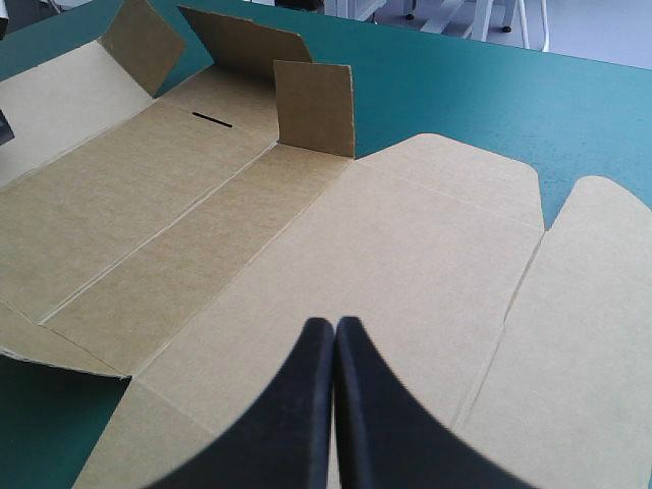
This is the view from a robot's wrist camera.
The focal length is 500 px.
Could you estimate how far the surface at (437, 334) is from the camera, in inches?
13.7 in

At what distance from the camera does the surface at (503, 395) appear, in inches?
12.3 in

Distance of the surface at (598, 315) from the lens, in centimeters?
35.9 cm

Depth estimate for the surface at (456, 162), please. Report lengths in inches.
19.7 in

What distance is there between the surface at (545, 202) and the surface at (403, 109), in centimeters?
19.9 cm

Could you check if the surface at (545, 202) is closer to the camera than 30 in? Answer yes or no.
Yes

